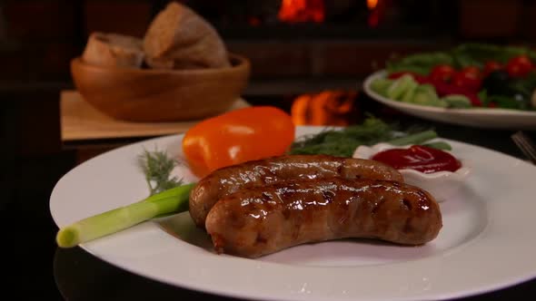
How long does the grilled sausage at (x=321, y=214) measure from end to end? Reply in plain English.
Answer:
The maximum extent of the grilled sausage at (x=321, y=214) is roughly 140 mm.
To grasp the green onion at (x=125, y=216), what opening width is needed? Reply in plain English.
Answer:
The width of the green onion at (x=125, y=216) is 12 mm.
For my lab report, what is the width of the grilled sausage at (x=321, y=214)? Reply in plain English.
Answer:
Width-wise, the grilled sausage at (x=321, y=214) comes in at 36 mm.
